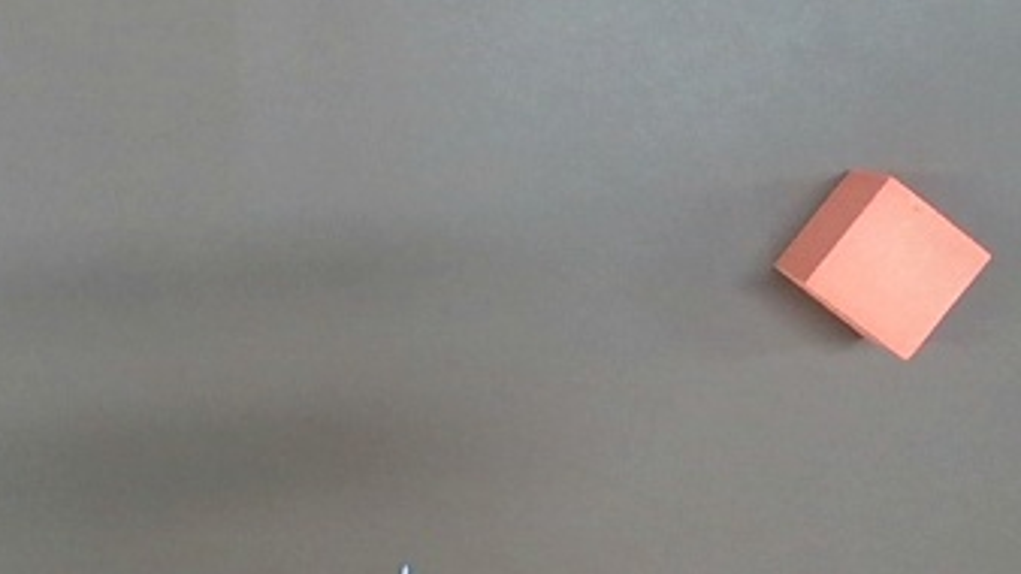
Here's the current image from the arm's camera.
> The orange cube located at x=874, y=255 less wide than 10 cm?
yep
